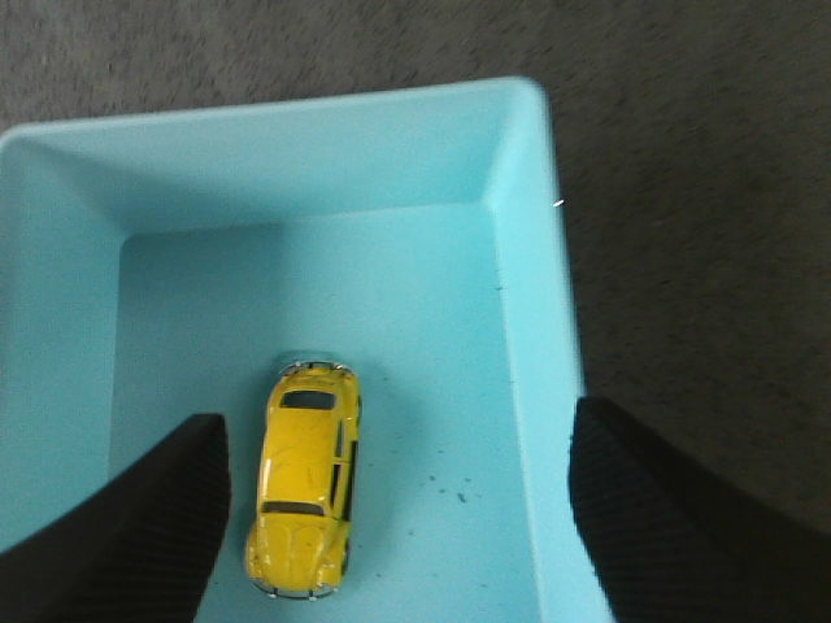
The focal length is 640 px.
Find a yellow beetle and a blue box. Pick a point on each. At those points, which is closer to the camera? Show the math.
Yellow beetle: at (299, 537), depth ≈ 29.0 cm
Blue box: at (186, 252), depth ≈ 37.9 cm
Compare the depths: 29.0 < 37.9
Answer: yellow beetle
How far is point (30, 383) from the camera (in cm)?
29.7
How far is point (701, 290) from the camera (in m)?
0.365
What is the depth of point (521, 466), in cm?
33.7
